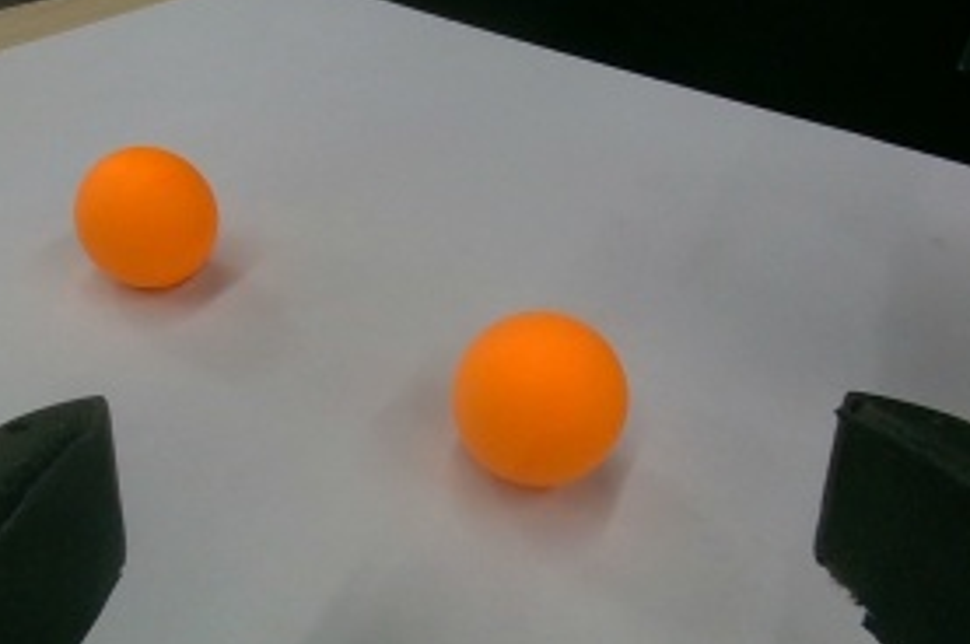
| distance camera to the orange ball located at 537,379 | 0.16 metres |
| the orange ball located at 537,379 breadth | 0.04 metres |
